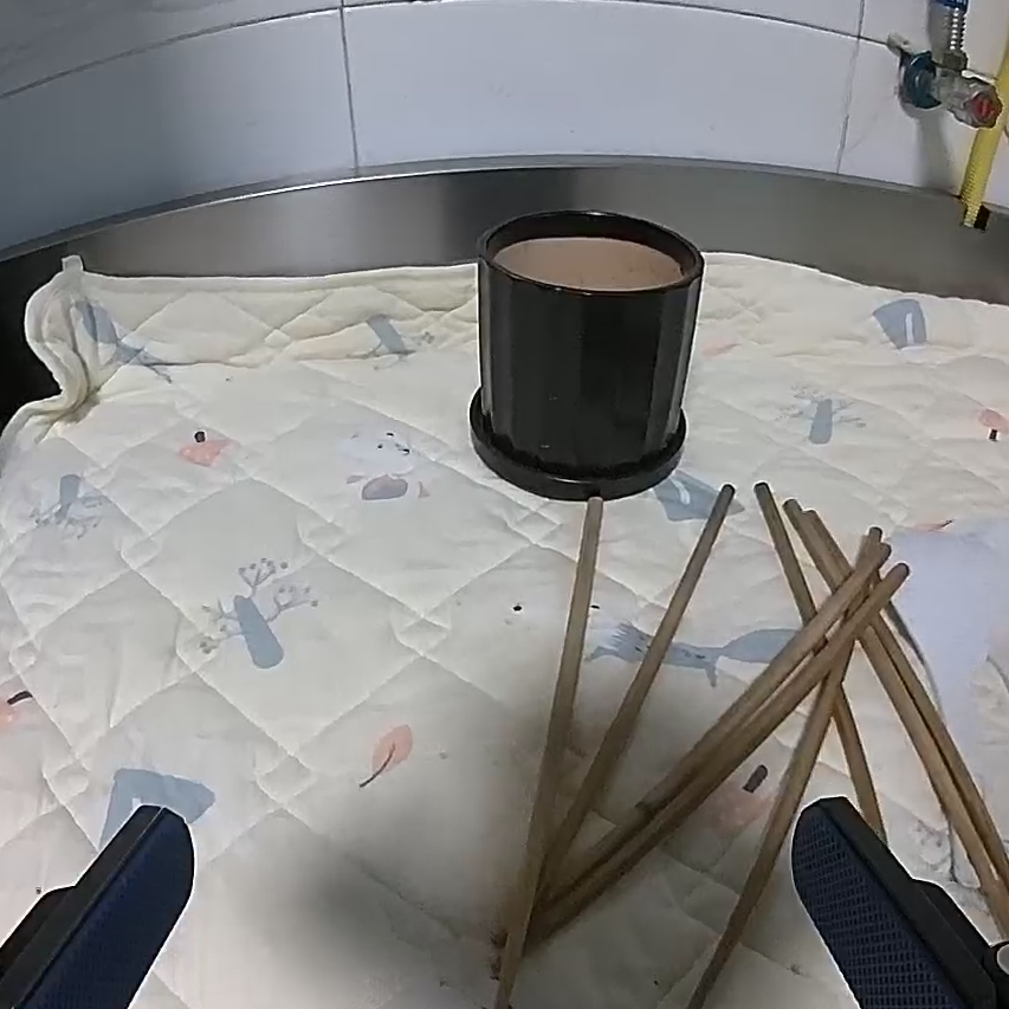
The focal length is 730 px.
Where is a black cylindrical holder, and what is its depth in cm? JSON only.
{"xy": [583, 298], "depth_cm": 27.3}
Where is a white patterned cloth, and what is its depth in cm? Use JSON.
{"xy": [248, 592], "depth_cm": 31.5}
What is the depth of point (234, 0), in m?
0.294
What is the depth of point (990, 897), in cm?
20.3
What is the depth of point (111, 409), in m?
0.415
